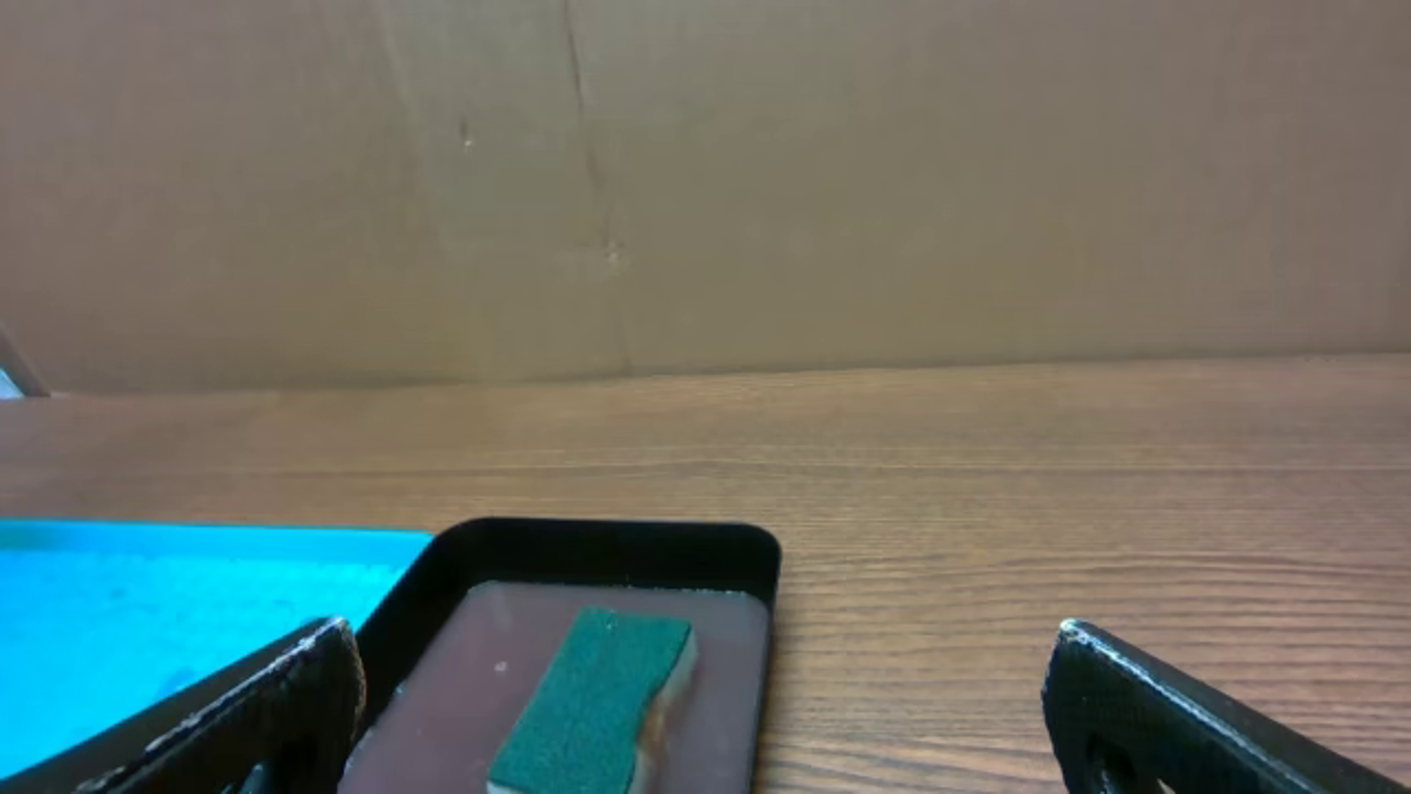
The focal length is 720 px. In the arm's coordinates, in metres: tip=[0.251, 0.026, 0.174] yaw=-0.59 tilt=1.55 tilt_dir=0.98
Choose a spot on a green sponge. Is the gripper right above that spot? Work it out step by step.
Green sponge: pixel (585, 737)
Where the gripper would land: below the image
Gap right in the image ≈ -0.059 m
Gap up in the image ≈ 0.116 m
Image right, in the arm's axes = (cos(yaw), sin(yaw)) = (cos(-0.59), sin(-0.59)) = (0.831, -0.556)
Image up, in the arm's axes = (-sin(yaw), cos(yaw)) = (0.556, 0.831)
Move = gap right * image right + gap up * image up = -0.059 * (0.831, -0.556) + 0.116 * (0.556, 0.831) = (0.015, 0.129) m
Goal = tip + move = (0.251, 0.026) + (0.015, 0.129) = (0.266, 0.155) m
Distance to move = sqrt(0.015^2 + 0.129^2) = 0.130 m
Lined up (within 0.02 m)? 0.130 >= 0.02, so no
